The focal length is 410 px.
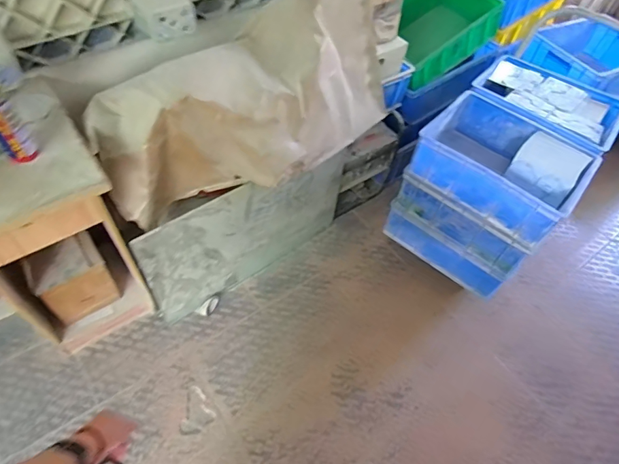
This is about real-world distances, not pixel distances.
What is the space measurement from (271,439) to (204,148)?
90.3cm

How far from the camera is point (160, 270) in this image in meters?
1.23

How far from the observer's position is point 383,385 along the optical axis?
1.41 metres

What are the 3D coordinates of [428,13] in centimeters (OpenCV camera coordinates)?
(50.8, -92.9, 176.2)

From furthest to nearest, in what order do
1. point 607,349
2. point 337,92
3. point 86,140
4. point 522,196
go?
point 607,349, point 337,92, point 522,196, point 86,140

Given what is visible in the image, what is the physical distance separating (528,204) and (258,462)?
1094mm

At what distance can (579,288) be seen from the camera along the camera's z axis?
5.779ft

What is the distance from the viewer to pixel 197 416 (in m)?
1.30

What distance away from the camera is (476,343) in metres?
1.56

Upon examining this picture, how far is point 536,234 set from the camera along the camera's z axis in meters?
1.19

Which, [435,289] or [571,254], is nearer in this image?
[435,289]

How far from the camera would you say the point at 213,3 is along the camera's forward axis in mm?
1271

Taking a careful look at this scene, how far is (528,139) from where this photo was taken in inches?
51.10

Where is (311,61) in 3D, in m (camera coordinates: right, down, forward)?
(0.005, -0.485, 1.176)

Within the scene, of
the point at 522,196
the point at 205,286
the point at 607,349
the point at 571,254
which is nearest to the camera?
the point at 522,196

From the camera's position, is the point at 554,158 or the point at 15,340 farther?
the point at 15,340

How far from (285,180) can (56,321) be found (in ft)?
2.78

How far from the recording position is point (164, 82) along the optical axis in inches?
42.57

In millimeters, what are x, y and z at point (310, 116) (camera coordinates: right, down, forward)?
(3, -336, 1204)

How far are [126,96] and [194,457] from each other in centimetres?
105.1

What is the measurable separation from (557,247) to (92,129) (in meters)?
1.91

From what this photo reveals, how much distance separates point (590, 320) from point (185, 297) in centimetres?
158.4
